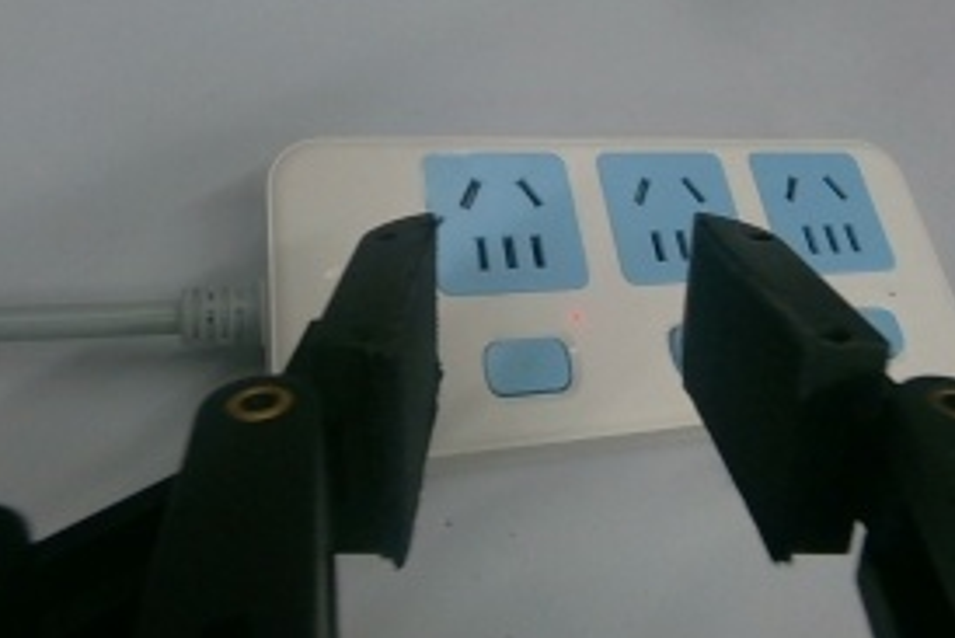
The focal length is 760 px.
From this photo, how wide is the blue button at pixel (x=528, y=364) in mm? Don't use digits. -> eleven millimetres
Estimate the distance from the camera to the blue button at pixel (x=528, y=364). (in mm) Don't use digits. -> one hundred fifty-five millimetres
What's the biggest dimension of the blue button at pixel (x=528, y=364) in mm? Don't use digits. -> eighteen millimetres
